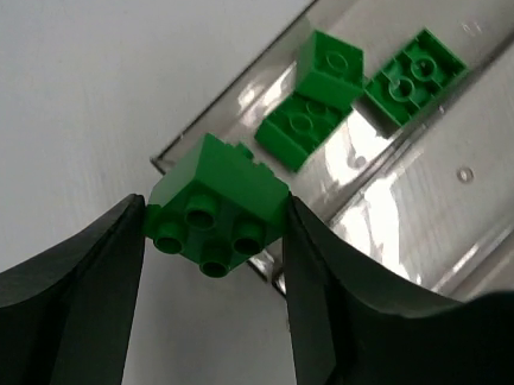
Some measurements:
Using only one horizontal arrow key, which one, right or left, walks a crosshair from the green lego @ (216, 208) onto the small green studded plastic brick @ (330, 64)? Right.
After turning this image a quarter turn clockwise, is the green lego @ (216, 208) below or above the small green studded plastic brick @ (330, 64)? Above.
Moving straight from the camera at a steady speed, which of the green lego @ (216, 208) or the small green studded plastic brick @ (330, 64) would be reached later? The small green studded plastic brick.
